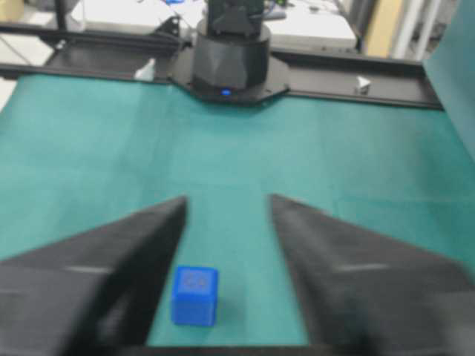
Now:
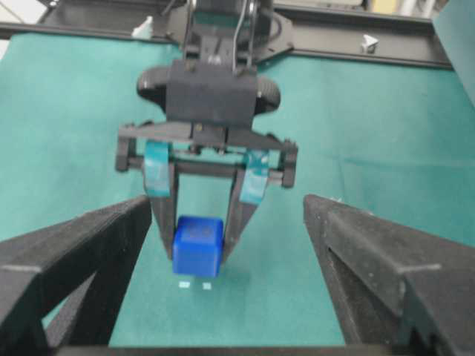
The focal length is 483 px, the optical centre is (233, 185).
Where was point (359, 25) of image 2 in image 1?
[353, 67]
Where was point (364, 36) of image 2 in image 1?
[358, 78]
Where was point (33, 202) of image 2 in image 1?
[37, 237]
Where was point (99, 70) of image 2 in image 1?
[103, 110]
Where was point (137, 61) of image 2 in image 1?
[139, 102]
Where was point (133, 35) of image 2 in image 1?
[136, 76]
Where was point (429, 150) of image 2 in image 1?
[421, 187]
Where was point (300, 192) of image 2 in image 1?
hidden
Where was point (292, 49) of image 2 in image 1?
[288, 90]
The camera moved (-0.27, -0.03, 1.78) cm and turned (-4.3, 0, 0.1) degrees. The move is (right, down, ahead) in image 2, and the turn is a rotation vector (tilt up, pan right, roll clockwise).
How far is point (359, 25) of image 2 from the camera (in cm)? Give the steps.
Same point in image 1: (353, 67)
Lens distortion: small
Corrected for the turn = (353, 67) rotated by (4.3, 0, -0.1) degrees = (355, 28)
Disparity in x = 355 - 359 = -4 px, too small to triangulate
Estimated depth ≈ 79.7 cm
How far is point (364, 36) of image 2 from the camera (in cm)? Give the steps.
Same point in image 1: (358, 78)
Lens distortion: small
Corrected for the turn = (358, 78) rotated by (4.3, 0, -0.1) degrees = (360, 39)
Disparity in x = 360 - 364 = -4 px, too small to triangulate
Estimated depth ≈ 74.8 cm
